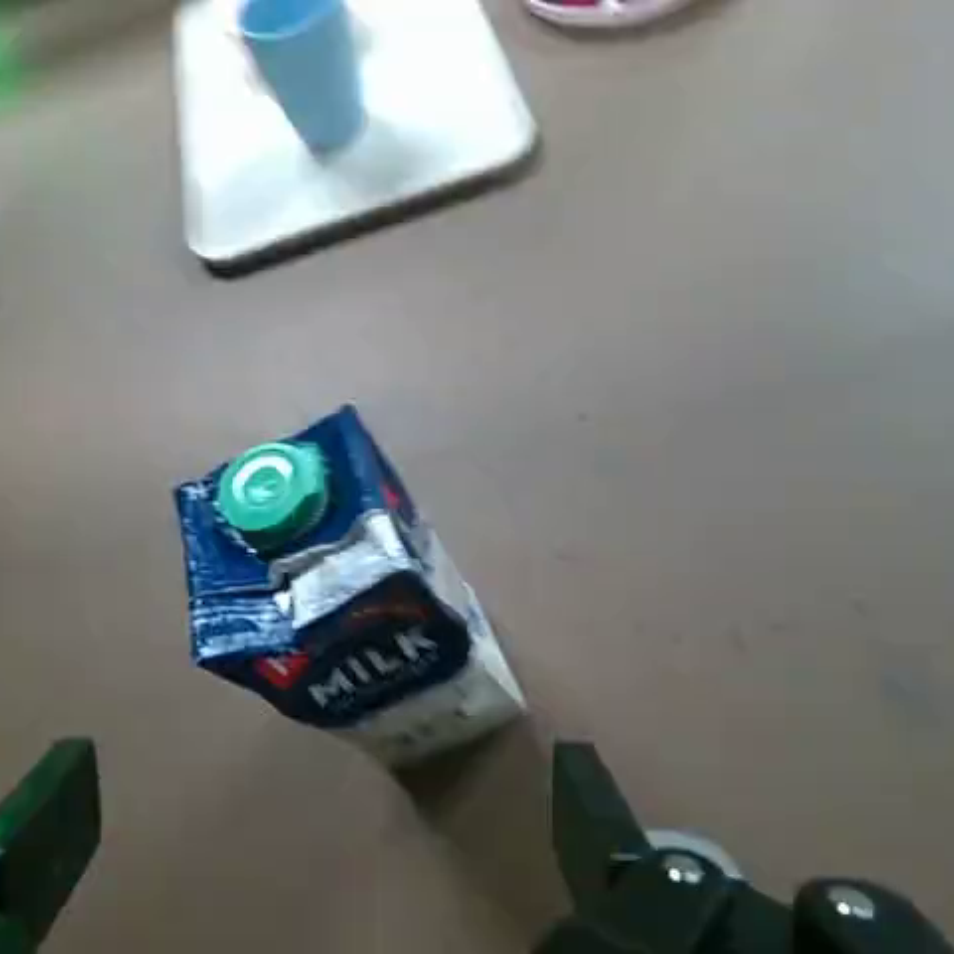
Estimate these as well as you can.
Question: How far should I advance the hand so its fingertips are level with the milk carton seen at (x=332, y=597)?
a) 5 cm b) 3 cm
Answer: a

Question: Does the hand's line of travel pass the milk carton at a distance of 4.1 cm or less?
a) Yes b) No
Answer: a

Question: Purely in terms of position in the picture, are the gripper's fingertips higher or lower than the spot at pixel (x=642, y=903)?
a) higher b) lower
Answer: a

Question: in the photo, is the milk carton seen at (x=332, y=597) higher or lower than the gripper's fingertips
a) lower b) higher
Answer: b

